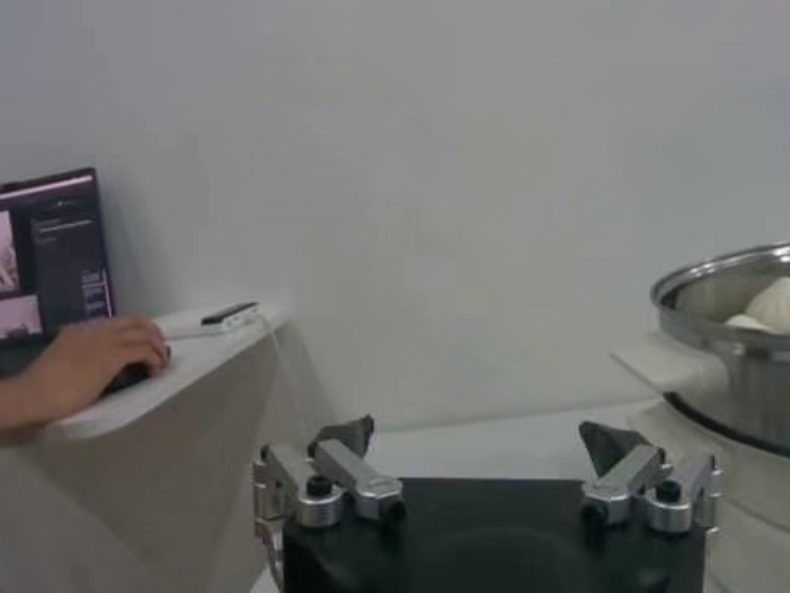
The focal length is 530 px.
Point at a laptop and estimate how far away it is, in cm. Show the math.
Pixel: (23, 255)
Edge pixels: (5, 185), (30, 352)
Size in pixels = √((30 − 5)² + (352 − 185)²) = 169 px
True size ≈ 24.1 cm
Depth = focal length × true size / size in pixels = 530 × 24.1 / 169 = 75.6 cm
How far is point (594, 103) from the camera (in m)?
0.655
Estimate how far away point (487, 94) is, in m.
0.667
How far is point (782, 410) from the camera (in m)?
0.303
